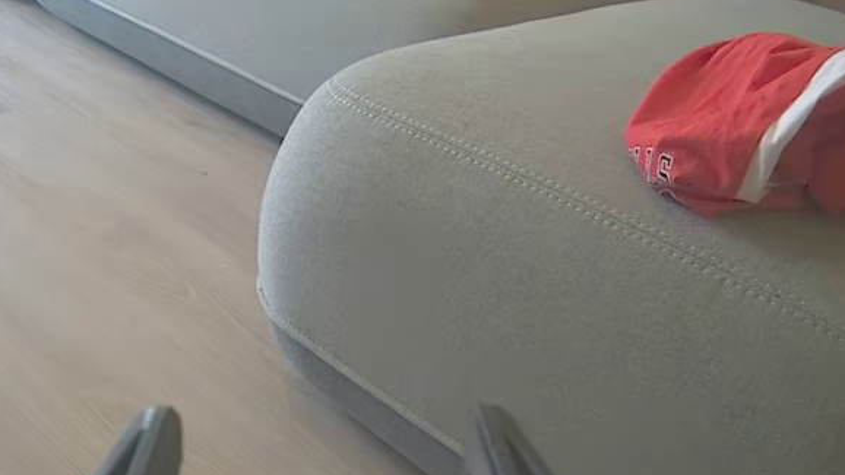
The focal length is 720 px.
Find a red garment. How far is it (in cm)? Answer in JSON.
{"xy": [774, 123], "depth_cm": 40.0}
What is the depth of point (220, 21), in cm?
116.4
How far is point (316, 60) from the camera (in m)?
1.067
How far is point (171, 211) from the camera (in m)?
1.033
